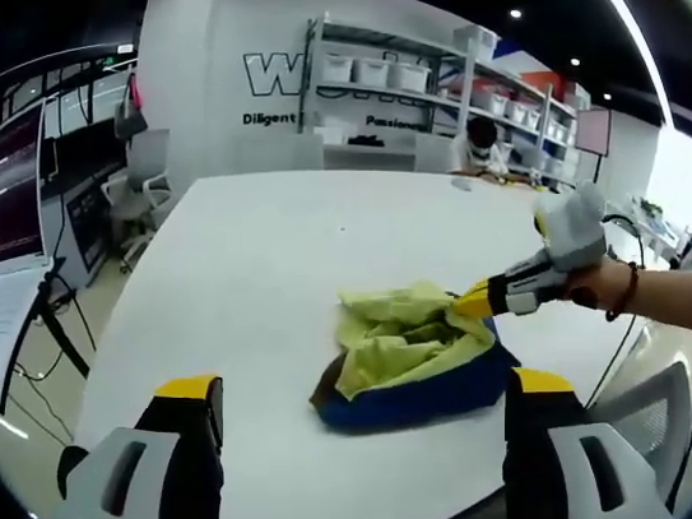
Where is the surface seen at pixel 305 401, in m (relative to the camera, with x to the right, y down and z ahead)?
(-0.047, 0.160, 0.274)

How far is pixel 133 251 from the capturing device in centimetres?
156.9

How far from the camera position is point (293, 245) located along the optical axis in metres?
0.57

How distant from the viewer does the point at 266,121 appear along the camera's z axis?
7.806 ft

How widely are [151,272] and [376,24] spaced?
3.10 m

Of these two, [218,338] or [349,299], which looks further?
[349,299]

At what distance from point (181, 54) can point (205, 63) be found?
286mm

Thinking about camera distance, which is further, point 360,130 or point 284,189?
point 360,130

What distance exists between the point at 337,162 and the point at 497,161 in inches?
62.85

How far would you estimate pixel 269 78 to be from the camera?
2148mm

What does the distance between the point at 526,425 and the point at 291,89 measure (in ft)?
9.46

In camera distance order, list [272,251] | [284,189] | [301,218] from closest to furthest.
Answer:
[272,251] < [301,218] < [284,189]

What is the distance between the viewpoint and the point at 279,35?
6.297 ft

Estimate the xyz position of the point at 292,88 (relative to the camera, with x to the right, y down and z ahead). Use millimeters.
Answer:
(-552, -1694, 2275)

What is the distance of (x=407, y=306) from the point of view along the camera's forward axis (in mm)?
332

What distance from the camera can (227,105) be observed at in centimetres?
213.7

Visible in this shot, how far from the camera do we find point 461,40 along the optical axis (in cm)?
200.5

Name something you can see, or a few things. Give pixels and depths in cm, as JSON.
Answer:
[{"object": "lettered white wall", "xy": [218, 51], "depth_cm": 180.2}]
